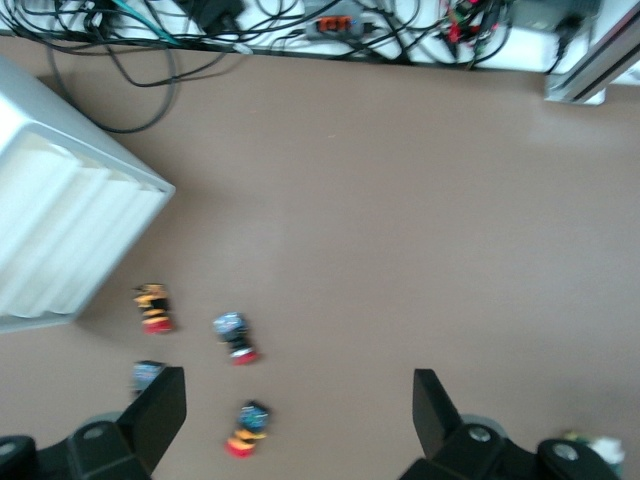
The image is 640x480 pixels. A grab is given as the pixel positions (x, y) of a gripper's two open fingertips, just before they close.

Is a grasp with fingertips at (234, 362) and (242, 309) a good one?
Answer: Yes

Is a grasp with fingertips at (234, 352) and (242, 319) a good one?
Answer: No

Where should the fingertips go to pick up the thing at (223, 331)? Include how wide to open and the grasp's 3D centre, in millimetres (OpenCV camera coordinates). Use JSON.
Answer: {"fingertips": [[224, 344], [253, 329]], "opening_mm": 52, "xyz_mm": [-132, 145, 605]}

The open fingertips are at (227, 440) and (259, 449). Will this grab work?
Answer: Yes

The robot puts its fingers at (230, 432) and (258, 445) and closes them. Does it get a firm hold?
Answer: Yes

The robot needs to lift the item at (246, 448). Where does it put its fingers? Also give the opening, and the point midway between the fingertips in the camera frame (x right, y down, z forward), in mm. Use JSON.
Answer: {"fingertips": [[236, 418], [271, 436]], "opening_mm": 60, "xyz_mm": [-106, 280, 590]}

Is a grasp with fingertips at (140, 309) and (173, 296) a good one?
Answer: Yes

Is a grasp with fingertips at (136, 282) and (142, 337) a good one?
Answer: No

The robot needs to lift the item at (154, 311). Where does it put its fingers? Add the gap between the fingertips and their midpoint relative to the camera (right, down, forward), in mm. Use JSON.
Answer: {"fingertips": [[149, 281], [160, 335]], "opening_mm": 90, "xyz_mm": [-270, 103, 620]}

